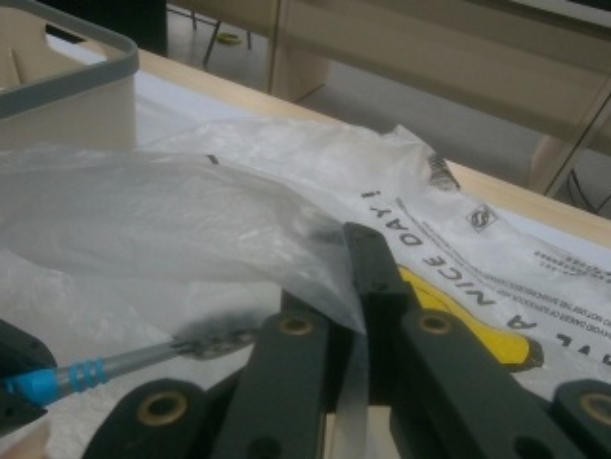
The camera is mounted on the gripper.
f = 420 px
Depth comparison of the spot at [539, 152] and the spot at [398, 41]: the farther is the spot at [539, 152].
The estimated depth of the spot at [300, 64] from the camera is 191 centimetres.
Seen from the camera, the spot at [149, 87] lies further off than the spot at [516, 350] by about 26 centimetres.
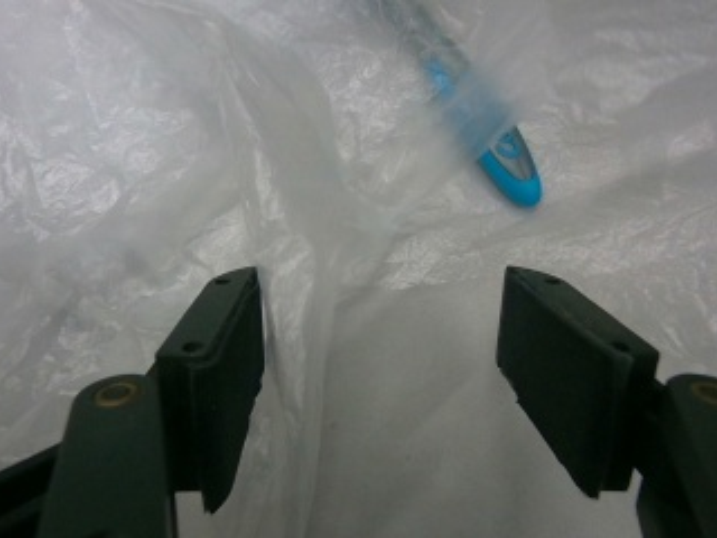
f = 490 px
Depth comparison of the spot at [247, 261] and the spot at [574, 404]: the farther is the spot at [247, 261].
The estimated depth of the spot at [54, 285] from the camera is 13 centimetres.
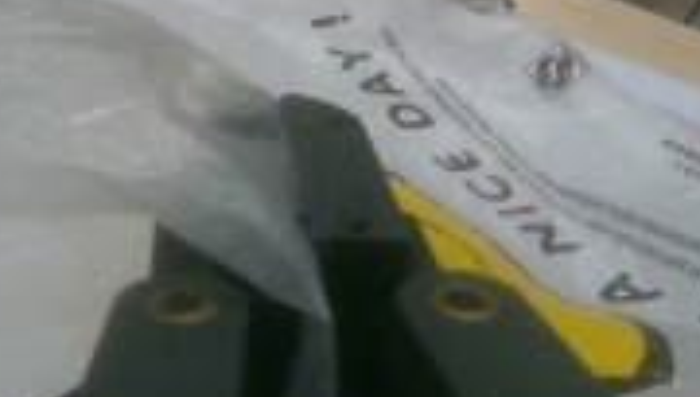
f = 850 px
Depth comparison of the spot at [635, 286] and the spot at [445, 103]: the farther is the spot at [445, 103].
The estimated depth of the spot at [686, 161] from the camera is 28 centimetres.
